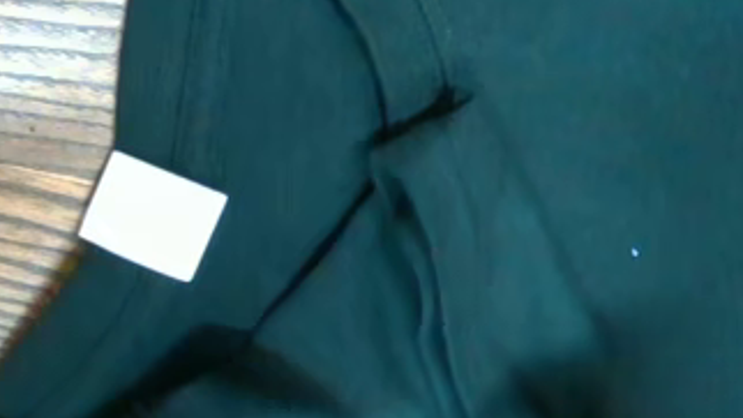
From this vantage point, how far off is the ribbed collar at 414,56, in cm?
It's roughly 21.3 centimeters from the lens.
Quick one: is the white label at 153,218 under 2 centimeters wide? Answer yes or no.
No
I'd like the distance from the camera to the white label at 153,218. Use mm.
Maybe 216 millimeters.
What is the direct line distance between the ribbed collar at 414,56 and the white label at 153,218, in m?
0.087 meters
